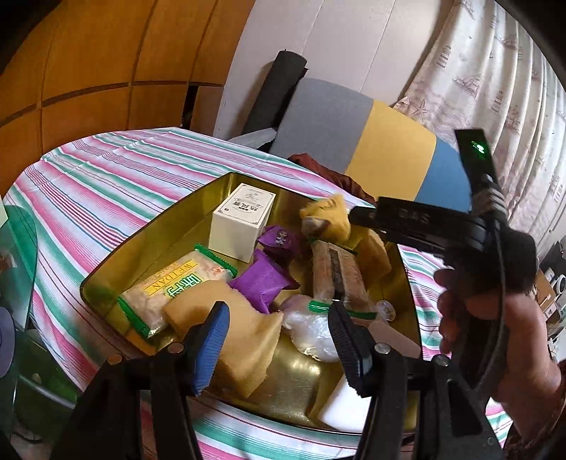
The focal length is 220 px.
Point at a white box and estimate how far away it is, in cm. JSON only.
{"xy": [242, 221], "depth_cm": 21.9}
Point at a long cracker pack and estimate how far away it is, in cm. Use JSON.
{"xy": [336, 272], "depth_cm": 19.2}
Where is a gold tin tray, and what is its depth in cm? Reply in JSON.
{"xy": [149, 232], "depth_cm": 17.8}
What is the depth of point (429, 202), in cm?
88.9
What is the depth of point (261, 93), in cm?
95.1
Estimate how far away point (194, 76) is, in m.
0.778
